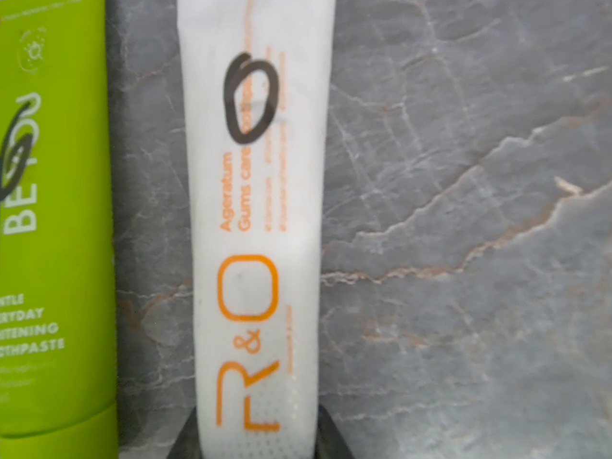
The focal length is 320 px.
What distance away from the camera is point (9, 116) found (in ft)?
0.280

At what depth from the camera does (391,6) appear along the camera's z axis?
4.17 inches

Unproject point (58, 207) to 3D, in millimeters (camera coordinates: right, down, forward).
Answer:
(-68, -6, 80)

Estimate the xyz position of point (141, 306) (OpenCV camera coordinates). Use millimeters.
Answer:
(-53, 23, 98)

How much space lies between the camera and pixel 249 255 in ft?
0.239

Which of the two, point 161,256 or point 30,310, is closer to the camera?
point 30,310

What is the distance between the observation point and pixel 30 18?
9.3 centimetres

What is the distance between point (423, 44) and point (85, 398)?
0.441 feet

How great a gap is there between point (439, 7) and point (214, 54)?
0.237 feet

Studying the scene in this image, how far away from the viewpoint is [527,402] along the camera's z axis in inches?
4.01

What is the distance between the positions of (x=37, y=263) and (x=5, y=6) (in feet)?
0.284

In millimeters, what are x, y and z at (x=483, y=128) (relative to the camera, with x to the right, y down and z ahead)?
(51, -28, 105)

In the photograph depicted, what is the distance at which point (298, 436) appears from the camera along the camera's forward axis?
72 mm

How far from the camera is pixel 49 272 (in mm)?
76

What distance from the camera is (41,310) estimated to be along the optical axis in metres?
0.074

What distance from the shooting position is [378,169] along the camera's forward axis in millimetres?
103

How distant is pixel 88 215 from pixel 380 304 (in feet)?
0.292

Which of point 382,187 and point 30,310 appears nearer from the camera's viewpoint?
point 30,310

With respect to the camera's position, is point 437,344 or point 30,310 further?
point 437,344

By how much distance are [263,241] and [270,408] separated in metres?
0.034

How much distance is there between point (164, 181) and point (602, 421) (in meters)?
0.143
